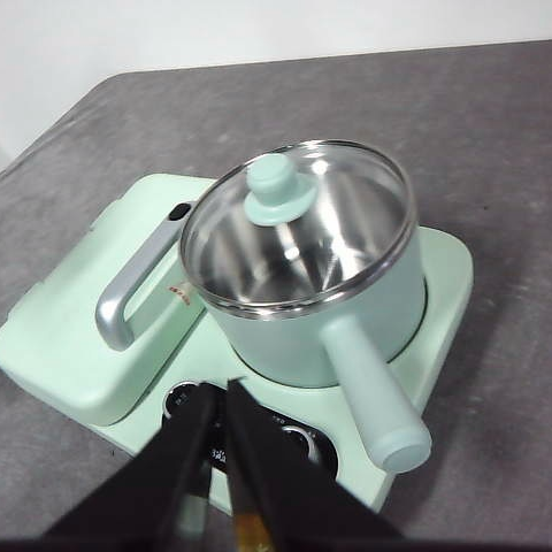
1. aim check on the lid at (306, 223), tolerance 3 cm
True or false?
false
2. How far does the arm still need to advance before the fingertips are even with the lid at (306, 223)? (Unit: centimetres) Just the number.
21
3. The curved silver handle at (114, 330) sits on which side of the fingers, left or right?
left
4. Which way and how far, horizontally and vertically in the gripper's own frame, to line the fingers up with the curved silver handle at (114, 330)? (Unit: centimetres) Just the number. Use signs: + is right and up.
[-8, -11]
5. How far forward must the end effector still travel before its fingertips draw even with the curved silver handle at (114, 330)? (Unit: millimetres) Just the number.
243
